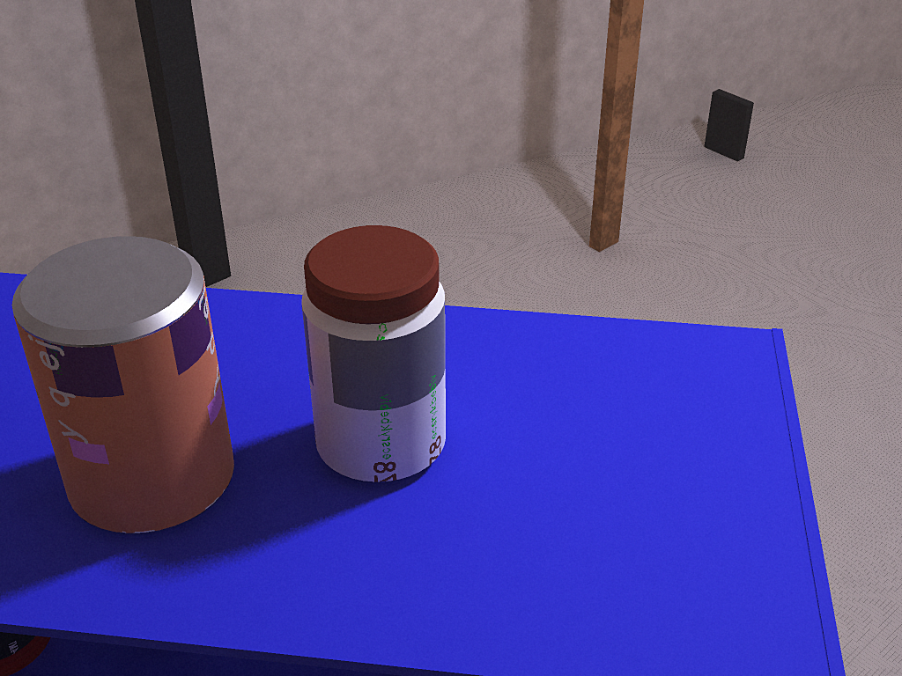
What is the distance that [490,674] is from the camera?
0.42m

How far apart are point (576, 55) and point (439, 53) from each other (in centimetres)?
48.6

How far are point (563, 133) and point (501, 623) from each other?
3.36 metres

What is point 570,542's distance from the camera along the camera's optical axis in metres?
0.47

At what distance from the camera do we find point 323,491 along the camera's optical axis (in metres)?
0.50

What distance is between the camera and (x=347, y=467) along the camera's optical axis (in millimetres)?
495

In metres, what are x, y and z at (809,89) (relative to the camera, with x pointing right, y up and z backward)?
(1.310, 0.910, -4.059)

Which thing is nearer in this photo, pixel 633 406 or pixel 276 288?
pixel 633 406

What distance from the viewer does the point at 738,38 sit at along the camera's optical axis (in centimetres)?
378.3

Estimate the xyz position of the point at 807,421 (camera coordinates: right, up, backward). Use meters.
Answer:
(0.850, -0.199, -2.648)

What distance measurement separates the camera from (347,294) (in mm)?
440

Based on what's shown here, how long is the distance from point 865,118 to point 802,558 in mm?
3815

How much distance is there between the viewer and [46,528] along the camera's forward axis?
0.48m

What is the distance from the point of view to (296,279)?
3.13 meters

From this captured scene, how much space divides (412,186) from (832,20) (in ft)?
5.40

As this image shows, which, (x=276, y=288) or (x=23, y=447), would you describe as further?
(x=276, y=288)

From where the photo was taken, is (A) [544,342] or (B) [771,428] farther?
(A) [544,342]

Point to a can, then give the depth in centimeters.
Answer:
(128, 381), 42.5 centimeters
